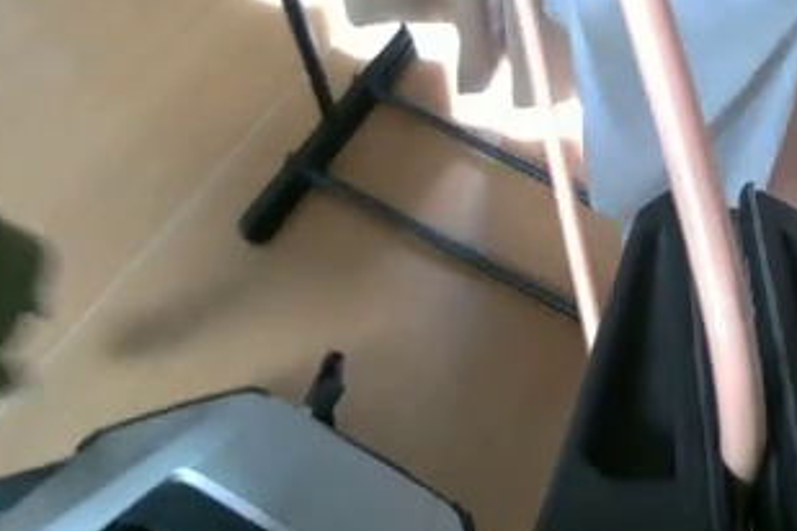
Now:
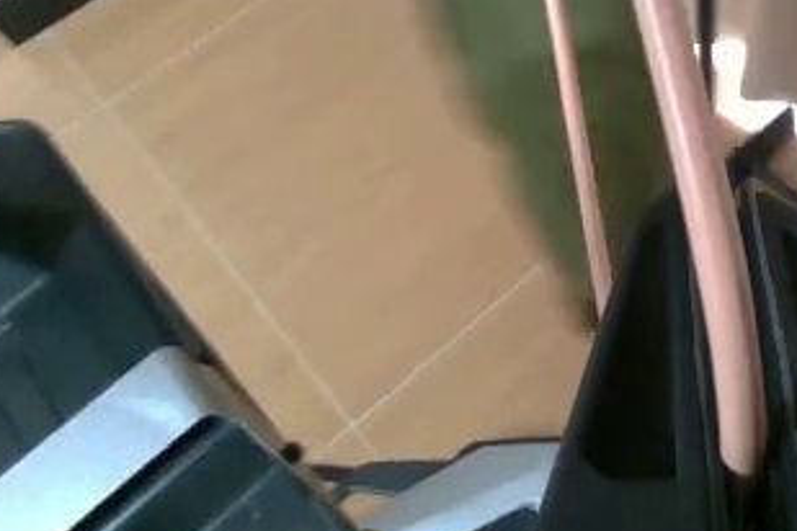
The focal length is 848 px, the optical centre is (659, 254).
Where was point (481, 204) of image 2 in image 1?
[66, 185]
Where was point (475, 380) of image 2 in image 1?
[101, 377]
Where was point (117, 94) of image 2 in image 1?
out of view
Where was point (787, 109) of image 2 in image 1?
[401, 30]
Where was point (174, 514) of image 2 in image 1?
out of view
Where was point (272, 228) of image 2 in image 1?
out of view
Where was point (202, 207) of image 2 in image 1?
out of view
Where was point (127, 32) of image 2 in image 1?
out of view
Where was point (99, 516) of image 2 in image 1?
out of view
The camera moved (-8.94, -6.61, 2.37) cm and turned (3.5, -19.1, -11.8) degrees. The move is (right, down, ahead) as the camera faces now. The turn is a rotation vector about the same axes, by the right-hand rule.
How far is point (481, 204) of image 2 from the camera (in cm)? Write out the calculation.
Match in image 1: (66, 185)
Lens distortion: too large to triangulate
Estimated depth ≈ 141.0 cm
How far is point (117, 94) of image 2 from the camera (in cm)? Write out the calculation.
Match in image 1: out of view, so can't triangulate
Estimated depth ≈ 159.8 cm
